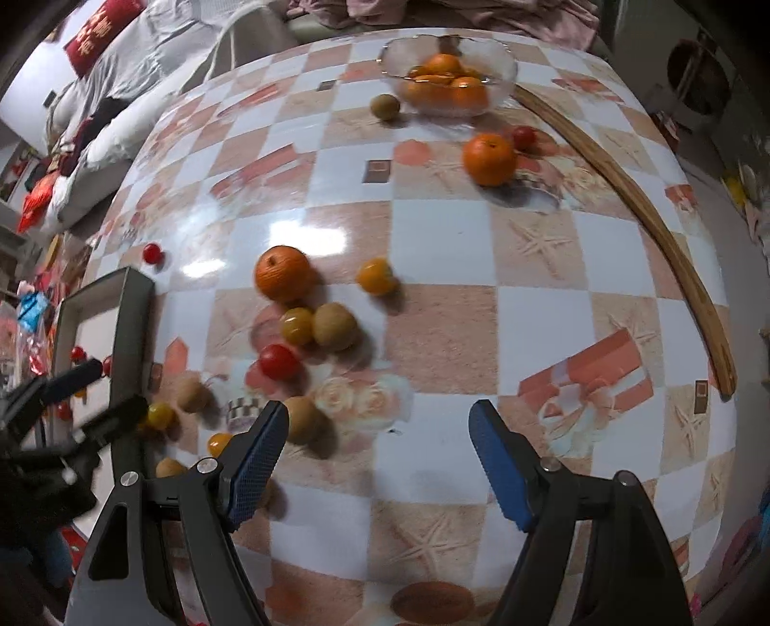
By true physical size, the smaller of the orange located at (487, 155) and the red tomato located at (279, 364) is the red tomato.
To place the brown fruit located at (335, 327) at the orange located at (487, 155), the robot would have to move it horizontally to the right in the image.
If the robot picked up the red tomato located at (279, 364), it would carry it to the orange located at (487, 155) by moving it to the right in the frame.
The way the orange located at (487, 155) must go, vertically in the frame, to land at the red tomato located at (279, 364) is down.
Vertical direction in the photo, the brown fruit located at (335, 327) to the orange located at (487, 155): up.
